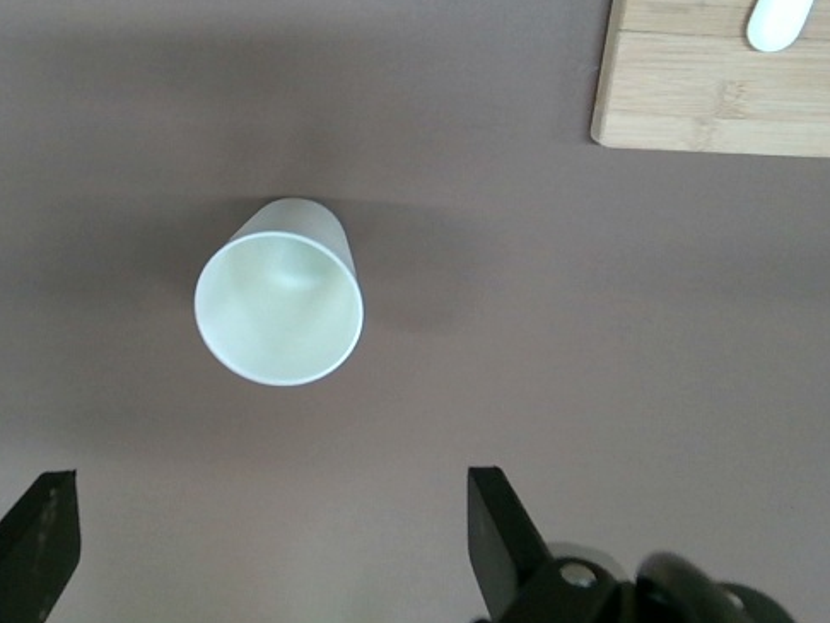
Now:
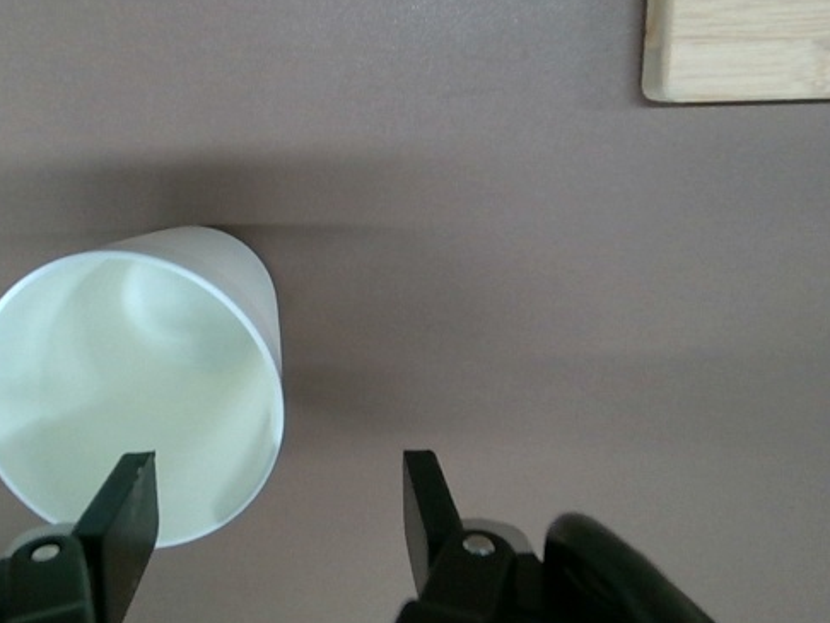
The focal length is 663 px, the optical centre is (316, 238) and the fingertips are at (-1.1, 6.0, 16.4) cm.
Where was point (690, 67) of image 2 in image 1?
[617, 128]
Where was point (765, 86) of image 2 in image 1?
[662, 142]
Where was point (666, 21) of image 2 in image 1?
[606, 98]
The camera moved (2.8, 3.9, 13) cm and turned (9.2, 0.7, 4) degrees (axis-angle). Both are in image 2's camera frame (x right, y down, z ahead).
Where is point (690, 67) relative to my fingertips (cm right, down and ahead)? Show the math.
In image 1: (617, 128)
Lens distortion: small
With the camera's turn undone = (617, 128) rotated by (-9.2, -0.7, -4) degrees = (598, 216)
Shift in y = 216 - 67 = 149 px
Pixels from centre = 216 - 238 = -22 px
Depth = (focal length × move down - pixels from centre × move ahead) / shift = (663 × 3.9 - (-22) × 13) / 149 = (2585.7 - (-286)) / 149 = 2871.7 / 149 = 19.3 cm
Right of the camera = (x - centre x) × depth / focal length = (690 - 316) × 19.3 / 663 = 10.9 cm
Down from the camera = (y - centre y) × depth / focal length = (67 - 238) × 19.3 / 663 = -5.0 cm
Offset = (right, down, depth) - fingertips = (10.9, -5.0, 19.3) - (-1.1, 6.0, 16.4) = (12.0, -11.0, 2.9) cm
Is that point where the fingertips would close? no
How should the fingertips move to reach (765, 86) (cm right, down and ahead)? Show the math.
In image 1: (662, 142)
Lens distortion: small
With the camera's turn undone = (662, 142) rotated by (-9.2, -0.7, -4) degrees = (644, 226)
Shift in y = 226 - 86 = 140 px
Pixels from centre = 226 - 238 = -12 px
Depth = (focal length × move down - pixels from centre × move ahead) / shift = (663 × 3.9 - (-12) × 13) / 140 = (2585.7 - (-156)) / 140 = 2741.7 / 140 = 19.6 cm
Right of the camera ≈ 13.5 cm
Down from the camera ≈ -4.6 cm
Offset = (right, down, depth) - fingertips = (13.5, -4.6, 19.6) - (-1.1, 6.0, 16.4) = (14.6, -10.6, 3.2) cm
Is that point where the fingertips would close? no
